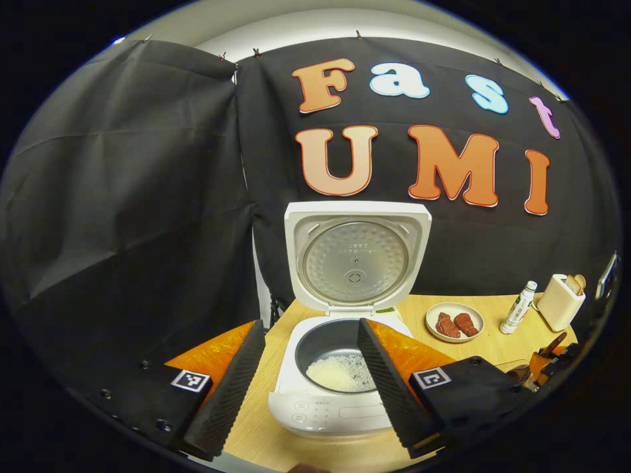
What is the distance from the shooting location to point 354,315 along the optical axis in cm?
42.3

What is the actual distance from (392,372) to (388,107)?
2.915ft

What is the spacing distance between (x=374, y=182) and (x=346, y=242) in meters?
0.505

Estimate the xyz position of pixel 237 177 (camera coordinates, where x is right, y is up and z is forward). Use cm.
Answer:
(-37.5, 33.0, 93.5)

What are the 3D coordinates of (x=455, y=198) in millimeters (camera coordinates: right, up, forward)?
(517, 162, 638)

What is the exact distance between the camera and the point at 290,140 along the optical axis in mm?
875

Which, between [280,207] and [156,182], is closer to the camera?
[156,182]

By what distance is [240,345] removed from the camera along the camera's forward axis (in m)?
0.103

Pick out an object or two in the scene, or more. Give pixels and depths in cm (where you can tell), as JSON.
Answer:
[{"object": "little white rice", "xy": [340, 371], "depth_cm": 35.5}, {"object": "white rice cooker", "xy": [340, 401]}]

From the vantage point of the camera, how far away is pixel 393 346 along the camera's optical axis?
101 millimetres

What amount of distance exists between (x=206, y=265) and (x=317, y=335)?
593 mm

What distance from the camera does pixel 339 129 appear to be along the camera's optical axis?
0.748 m

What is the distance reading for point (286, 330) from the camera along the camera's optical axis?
59.8 centimetres

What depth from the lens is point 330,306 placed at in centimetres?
42.7

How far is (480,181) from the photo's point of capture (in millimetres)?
578

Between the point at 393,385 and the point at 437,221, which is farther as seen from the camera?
the point at 437,221

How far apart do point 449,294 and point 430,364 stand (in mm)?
867

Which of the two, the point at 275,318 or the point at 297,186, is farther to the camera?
the point at 275,318
